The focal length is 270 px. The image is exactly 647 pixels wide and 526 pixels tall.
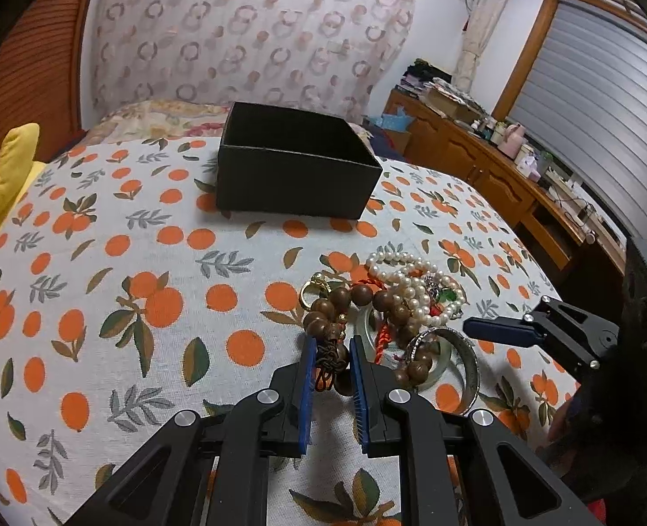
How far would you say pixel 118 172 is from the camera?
206 millimetres

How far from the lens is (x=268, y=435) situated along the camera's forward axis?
0.066 metres

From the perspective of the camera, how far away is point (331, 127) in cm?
28.9

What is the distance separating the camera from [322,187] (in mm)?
212

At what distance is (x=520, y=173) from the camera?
1124 millimetres

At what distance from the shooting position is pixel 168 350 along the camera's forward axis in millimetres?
122

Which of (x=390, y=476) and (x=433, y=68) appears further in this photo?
(x=433, y=68)

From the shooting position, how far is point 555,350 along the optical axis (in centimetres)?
11.8

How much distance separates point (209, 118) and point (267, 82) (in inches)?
36.40

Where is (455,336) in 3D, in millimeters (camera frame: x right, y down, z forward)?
(90, 49, 165)

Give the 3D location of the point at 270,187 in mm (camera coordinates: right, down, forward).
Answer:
(-41, -58, 201)

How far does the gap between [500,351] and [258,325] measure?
19.6 cm

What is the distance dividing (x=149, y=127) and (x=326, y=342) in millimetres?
1142

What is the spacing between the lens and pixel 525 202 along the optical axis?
42.21 inches

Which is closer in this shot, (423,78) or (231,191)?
(231,191)

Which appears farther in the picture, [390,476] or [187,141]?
[187,141]

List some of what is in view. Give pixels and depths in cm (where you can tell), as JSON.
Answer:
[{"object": "orange-patterned cloth", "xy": [113, 285], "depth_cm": 13.3}, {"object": "black open-topped box", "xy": [294, 175], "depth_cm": 19.8}, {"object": "gold ring", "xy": [312, 290]}, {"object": "wooden bead bracelet", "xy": [334, 356]}]

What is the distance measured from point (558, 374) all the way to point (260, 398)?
0.299m
